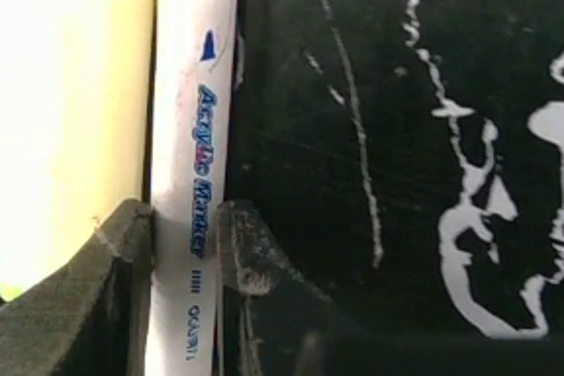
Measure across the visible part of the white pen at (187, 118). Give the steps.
Real span ≈ 1.2 cm
Edge pixels: (153, 117), (228, 120)
Span in the image = √((228 − 153)² + (120 − 117)²) = 75 px
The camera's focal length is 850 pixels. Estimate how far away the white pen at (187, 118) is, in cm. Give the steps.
Depth = focal length × real span ÷ span in the image = 850 × 1.2 ÷ 75 = 13.6 cm
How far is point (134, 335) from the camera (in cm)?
11.5
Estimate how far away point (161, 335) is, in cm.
15.6
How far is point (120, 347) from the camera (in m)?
0.10
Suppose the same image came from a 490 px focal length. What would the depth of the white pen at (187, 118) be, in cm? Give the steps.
Depth = focal length × real span ÷ span in the image = 490 × 1.2 ÷ 75 = 7.8 cm
